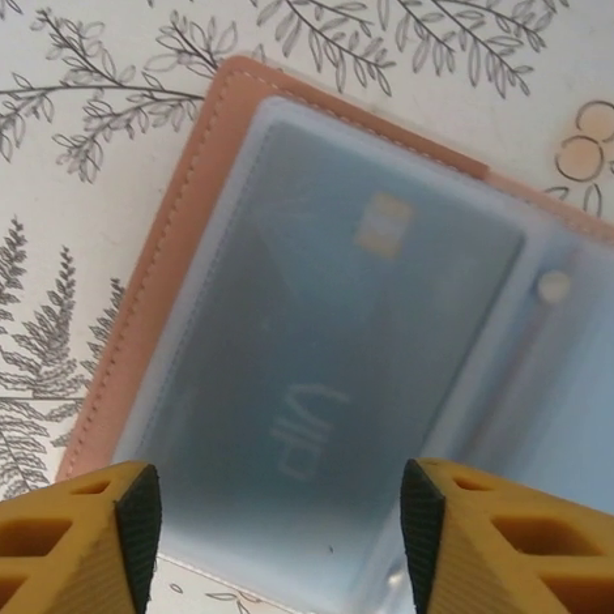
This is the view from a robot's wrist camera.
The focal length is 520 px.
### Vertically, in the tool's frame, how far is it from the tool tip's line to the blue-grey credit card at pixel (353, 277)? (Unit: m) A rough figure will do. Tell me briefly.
Go 0.03 meters up.

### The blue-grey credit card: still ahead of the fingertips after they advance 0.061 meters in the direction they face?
No.

